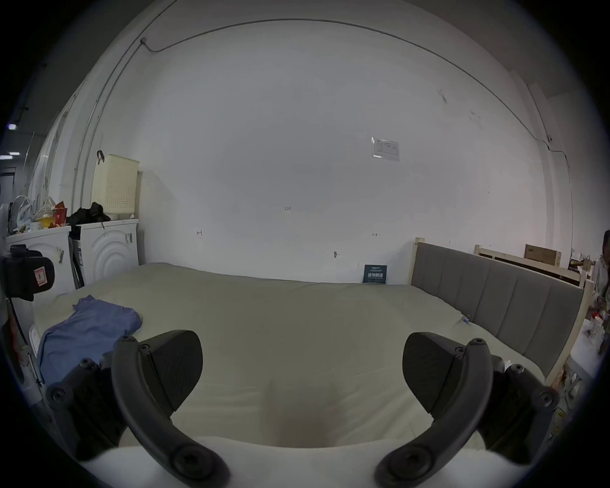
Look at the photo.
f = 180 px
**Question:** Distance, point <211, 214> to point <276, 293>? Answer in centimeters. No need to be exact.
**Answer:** 74 cm

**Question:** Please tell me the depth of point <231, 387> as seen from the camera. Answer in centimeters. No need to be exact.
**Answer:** 32 cm

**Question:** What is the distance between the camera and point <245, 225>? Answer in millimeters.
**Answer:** 1171 mm

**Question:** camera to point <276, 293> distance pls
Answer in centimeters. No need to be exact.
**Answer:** 92 cm

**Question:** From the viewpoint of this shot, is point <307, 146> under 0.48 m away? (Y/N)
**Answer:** N

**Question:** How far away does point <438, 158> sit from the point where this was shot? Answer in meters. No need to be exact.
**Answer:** 1.13 m

